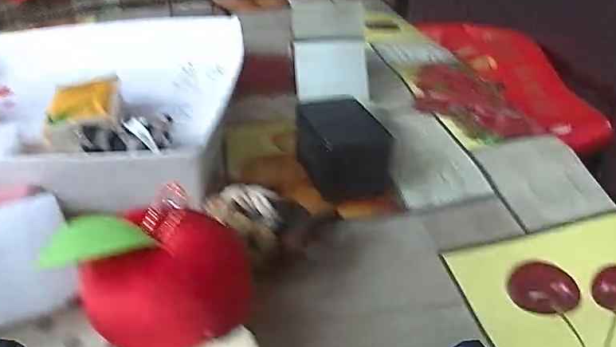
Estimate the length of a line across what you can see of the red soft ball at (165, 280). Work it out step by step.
True span ≈ 6.5 cm
Edges: (80, 293), (250, 269)
Span in pixels = √((250 - 80)² + (293 - 269)²) = 172 px
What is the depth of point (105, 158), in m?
0.252
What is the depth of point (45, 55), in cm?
46.5
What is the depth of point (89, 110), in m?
0.312
